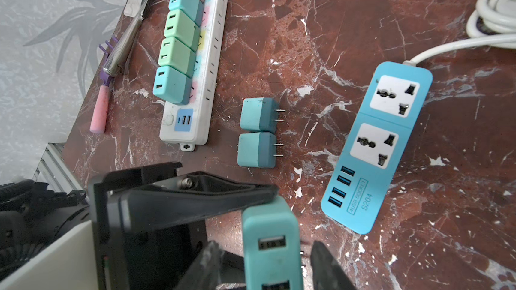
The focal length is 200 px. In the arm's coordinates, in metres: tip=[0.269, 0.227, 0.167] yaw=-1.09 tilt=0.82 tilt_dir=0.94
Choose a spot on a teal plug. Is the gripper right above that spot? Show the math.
Teal plug: at (272, 252)
Spot straight below the gripper: (263, 250)
Gap right in the image ~ 0.006 m
Gap up in the image ~ 0.000 m
Image right, in the arm's axes = (cos(yaw), sin(yaw)) = (cos(-1.09), sin(-1.09)) = (0.462, -0.887)
Image up, in the arm's axes = (-sin(yaw), cos(yaw)) = (0.887, 0.462)
Move = gap right * image right + gap up * image up = 0.006 * (0.462, -0.887) + 0.000 * (0.887, 0.462) = (0.003, -0.005) m
Target = tip + move = (0.269, 0.227) + (0.003, -0.005) = (0.272, 0.222) m
Distance to move = sqrt(0.003**2 + (-0.005)**2) = 0.006 m
Lined up (within 0.02 m)? 0.006 < 0.02, so yes
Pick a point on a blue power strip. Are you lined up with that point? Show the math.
Blue power strip: at (377, 146)
Spot straight below the gripper: (263, 250)
Gap right in the image ~ 0.061 m
Gap up in the image ~ 0.064 m
Image right, in the arm's axes = (cos(yaw), sin(yaw)) = (cos(-1.09), sin(-1.09)) = (0.462, -0.887)
Image up, in the arm's axes = (-sin(yaw), cos(yaw)) = (0.887, 0.462)
Move = gap right * image right + gap up * image up = 0.061 * (0.462, -0.887) + 0.064 * (0.887, 0.462) = (0.085, -0.025) m
Target = tip + move = (0.269, 0.227) + (0.085, -0.025) = (0.354, 0.202) m
Distance to move = sqrt(0.085**2 + (-0.025)**2) = 0.089 m
Lined up (within 0.02 m)? 0.089 >= 0.02, so no
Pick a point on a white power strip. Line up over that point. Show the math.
White power strip: at (214, 47)
Spot straight below the gripper: (263, 250)
Gap right in the image ~ -0.154 m
Gap up in the image ~ 0.237 m
Image right, in the arm's axes = (cos(yaw), sin(yaw)) = (cos(-1.09), sin(-1.09)) = (0.462, -0.887)
Image up, in the arm's axes = (-sin(yaw), cos(yaw)) = (0.887, 0.462)
Move = gap right * image right + gap up * image up = -0.154 * (0.462, -0.887) + 0.237 * (0.887, 0.462) = (0.139, 0.246) m
Target = tip + move = (0.269, 0.227) + (0.139, 0.246) = (0.408, 0.473) m
Distance to move = sqrt(0.139**2 + 0.246**2) = 0.283 m
Already lined up (within 0.02 m)? 0.283 >= 0.02, so no
